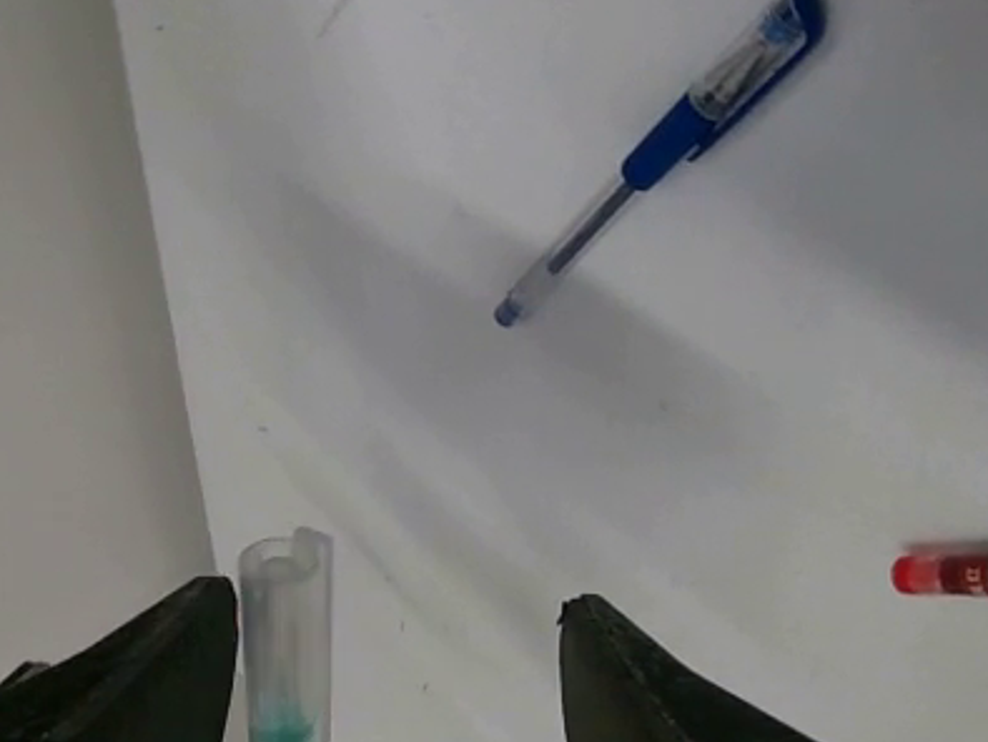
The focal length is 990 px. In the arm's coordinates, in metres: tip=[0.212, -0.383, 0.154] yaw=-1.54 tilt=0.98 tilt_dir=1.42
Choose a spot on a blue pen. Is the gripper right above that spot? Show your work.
Blue pen: pixel (788, 33)
Where the gripper would land: (945, 336)
Gap right in the picture ≈ -0.053 m
Gap up in the picture ≈ 0.049 m
Picture right, in the arm's axes = (cos(yaw), sin(yaw)) = (cos(-1.54), sin(-1.54)) = (0.031, -1.000)
Picture up, in the arm's axes = (-sin(yaw), cos(yaw)) = (1.000, 0.031)
Move = gap right · picture right + gap up · picture up = -0.053 · (0.031, -1.000) + 0.049 · (1.000, 0.031) = (0.047, 0.055) m
Goal = tip + move = (0.212, -0.383) + (0.047, 0.055) = (0.259, -0.328) m
Length of the move = √(0.047² + 0.055²) = 0.072 m
Lined up (within 0.02 m)? 0.072 ≥ 0.02, so no
